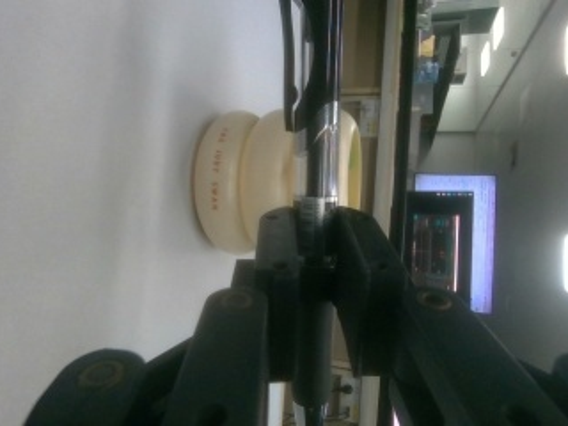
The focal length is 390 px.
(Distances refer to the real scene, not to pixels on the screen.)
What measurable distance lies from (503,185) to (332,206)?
4.020 m

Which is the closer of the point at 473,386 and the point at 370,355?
the point at 473,386

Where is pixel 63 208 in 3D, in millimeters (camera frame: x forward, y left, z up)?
(153, 89, 2)

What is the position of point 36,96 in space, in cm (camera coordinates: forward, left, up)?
(13.9, 9.1, 4.3)

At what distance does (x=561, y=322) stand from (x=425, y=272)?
1.699 metres

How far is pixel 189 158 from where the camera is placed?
24.3 cm

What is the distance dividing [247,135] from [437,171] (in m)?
3.812

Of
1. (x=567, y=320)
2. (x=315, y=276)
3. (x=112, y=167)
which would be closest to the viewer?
(x=315, y=276)

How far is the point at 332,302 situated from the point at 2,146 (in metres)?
0.121

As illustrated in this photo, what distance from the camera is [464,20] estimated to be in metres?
3.293

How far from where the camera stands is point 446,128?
145.83 inches

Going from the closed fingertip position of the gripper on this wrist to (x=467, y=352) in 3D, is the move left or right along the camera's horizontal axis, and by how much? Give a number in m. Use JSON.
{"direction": "right", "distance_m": 0.018}

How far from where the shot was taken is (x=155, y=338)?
0.714 feet

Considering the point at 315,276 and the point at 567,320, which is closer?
the point at 315,276

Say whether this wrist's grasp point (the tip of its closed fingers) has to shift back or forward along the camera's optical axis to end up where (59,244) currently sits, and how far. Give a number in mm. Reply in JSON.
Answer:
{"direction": "forward", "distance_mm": 40}

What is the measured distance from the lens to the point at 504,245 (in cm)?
358.5

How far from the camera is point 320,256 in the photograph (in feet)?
0.293

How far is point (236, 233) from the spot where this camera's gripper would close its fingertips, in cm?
14.2

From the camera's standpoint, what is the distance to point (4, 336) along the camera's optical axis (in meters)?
0.132

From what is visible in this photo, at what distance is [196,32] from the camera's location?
0.243m

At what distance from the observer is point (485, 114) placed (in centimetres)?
359.5

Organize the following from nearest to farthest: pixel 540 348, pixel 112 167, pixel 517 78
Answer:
pixel 112 167 → pixel 540 348 → pixel 517 78

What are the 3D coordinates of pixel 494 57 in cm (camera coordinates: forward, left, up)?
(354.1, -192.8, 142.5)

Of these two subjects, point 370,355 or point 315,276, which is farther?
point 315,276

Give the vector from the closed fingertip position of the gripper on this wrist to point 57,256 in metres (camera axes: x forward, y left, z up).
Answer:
(0.039, 0.098, -0.009)

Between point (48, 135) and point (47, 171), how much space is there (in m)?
0.014

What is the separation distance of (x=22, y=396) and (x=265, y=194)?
5.71 inches
